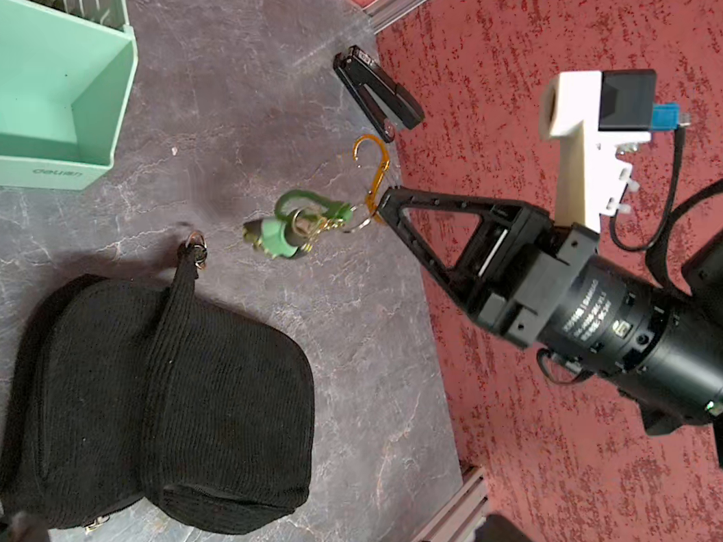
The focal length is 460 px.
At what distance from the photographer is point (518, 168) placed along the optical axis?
751 millimetres

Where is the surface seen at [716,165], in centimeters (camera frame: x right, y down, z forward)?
(39.8, -11.5, 64.7)

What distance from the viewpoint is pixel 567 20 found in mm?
716

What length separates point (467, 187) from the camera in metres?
0.786

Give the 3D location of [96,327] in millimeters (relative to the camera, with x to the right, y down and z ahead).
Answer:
(-163, 33, 256)

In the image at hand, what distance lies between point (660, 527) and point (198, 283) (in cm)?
66.7

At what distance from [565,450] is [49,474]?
0.696 meters

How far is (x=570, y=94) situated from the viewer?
278 millimetres

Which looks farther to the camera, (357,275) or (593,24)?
(593,24)

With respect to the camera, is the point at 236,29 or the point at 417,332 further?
the point at 417,332

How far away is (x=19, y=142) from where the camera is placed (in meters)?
0.266

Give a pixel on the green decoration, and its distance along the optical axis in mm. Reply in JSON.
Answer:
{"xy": [289, 232], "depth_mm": 302}

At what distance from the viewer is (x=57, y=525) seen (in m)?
0.217

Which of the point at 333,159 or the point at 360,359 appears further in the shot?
the point at 333,159

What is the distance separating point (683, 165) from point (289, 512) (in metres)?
0.604

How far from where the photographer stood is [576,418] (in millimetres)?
727

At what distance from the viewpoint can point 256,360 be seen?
1.242 ft

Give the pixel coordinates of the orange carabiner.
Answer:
(375,167)

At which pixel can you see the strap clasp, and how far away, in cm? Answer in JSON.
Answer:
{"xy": [197, 246], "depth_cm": 37.1}

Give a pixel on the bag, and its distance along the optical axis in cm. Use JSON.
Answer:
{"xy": [156, 413], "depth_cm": 26.4}

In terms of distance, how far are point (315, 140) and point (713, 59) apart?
1.535 feet
